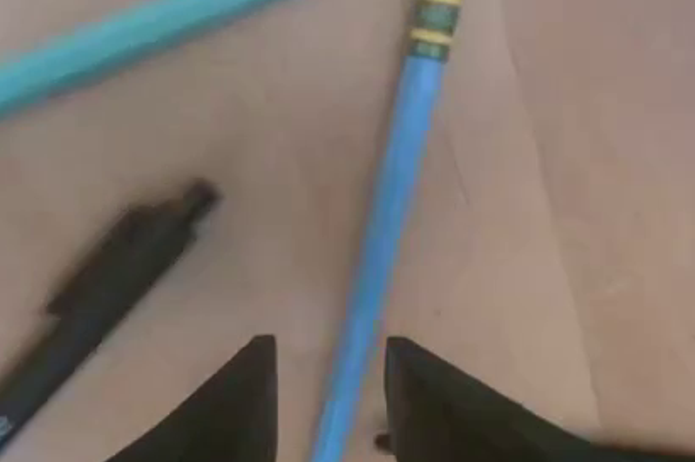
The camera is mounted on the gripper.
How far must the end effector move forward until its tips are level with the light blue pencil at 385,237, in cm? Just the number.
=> 2.3
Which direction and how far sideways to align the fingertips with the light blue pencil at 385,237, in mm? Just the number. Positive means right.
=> 11
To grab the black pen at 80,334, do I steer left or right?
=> left
